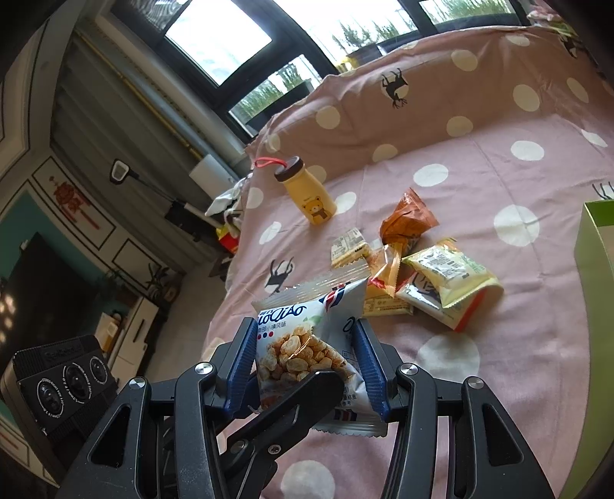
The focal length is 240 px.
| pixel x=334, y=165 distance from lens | 0.59 m |
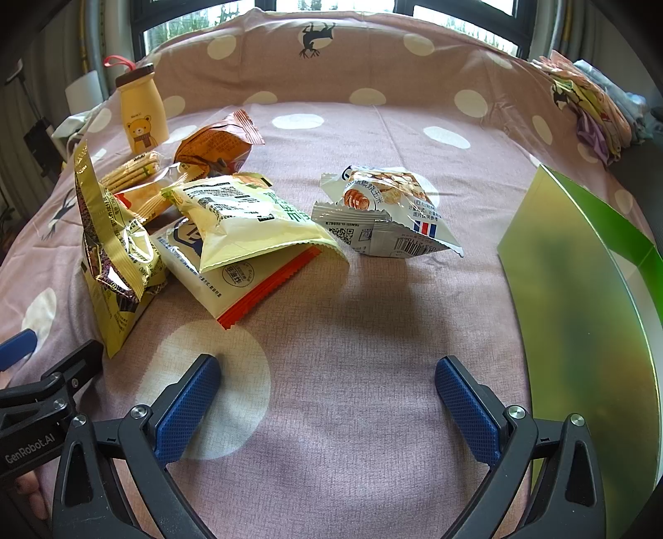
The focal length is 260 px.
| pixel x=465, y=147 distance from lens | 0.27 m |
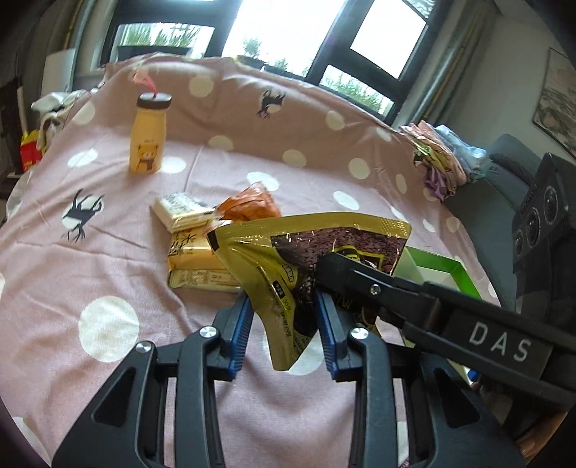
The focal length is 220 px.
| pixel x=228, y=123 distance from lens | 0.51 m |
